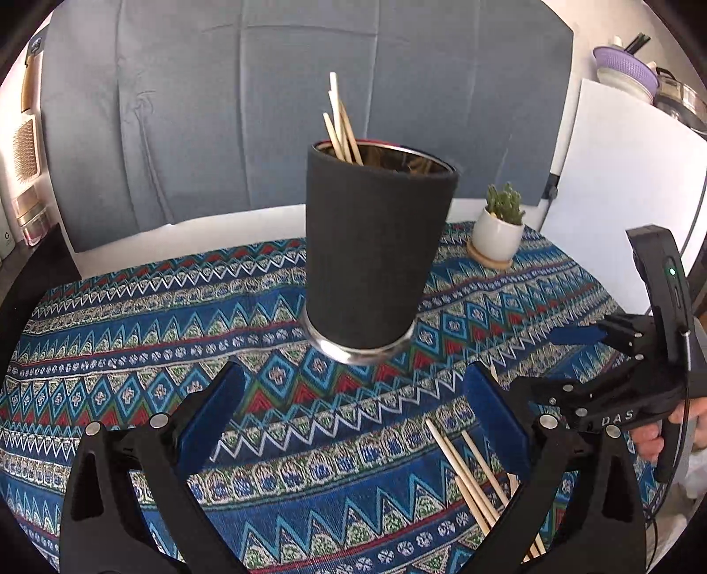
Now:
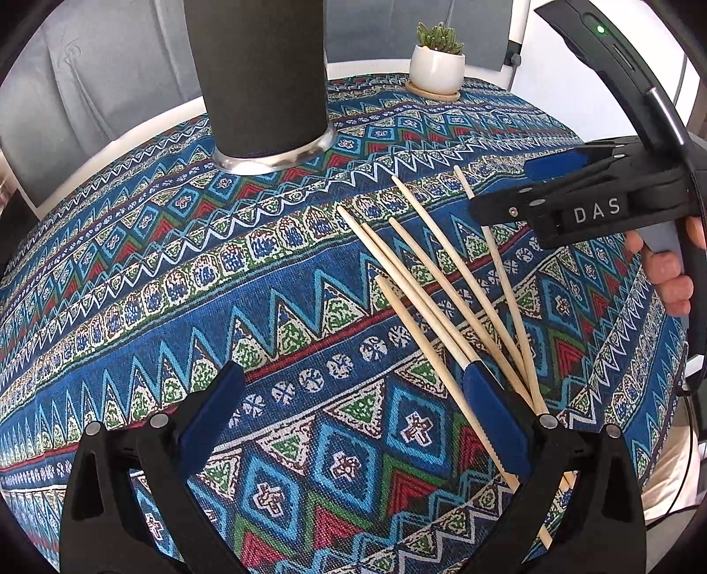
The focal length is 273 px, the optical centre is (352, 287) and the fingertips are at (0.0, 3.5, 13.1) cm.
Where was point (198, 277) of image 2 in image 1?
[314, 472]
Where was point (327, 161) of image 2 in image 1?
[412, 360]
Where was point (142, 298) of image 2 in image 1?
[254, 477]
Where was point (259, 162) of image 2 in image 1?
[355, 353]
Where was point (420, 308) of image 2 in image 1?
[476, 499]
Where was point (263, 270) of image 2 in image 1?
[370, 472]
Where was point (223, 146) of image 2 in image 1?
[320, 327]
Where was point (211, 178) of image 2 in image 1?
[303, 352]
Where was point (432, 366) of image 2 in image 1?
[479, 534]
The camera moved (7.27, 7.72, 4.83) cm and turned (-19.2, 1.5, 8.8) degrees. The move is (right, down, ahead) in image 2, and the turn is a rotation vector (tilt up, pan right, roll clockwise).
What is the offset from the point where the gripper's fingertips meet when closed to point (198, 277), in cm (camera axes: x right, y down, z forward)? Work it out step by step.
Match in image 1: (314, 472)
Lens distortion: too large to triangulate
Depth by eye ≈ 14.1 cm
Right of the camera ≈ -9.0 cm
Down from the camera ≈ -0.5 cm
From the fingertips = (right, down, depth) - fingertips = (-9.0, -0.5, 14.1) - (0.0, 3.5, 13.1) = (-9.0, -4.0, 1.0) cm
Between the fingers? no
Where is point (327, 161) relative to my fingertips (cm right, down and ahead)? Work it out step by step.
Match in image 1: (412, 360)
Lens distortion: too large to triangulate
Depth by eye ≈ 20.2 cm
Right of the camera ≈ -2.0 cm
Down from the camera ≈ -10.1 cm
From the fingertips = (right, down, depth) - fingertips = (-2.0, -10.1, 20.2) - (0.0, 3.5, 13.1) = (-2.0, -13.6, 7.1) cm
Between the fingers? no
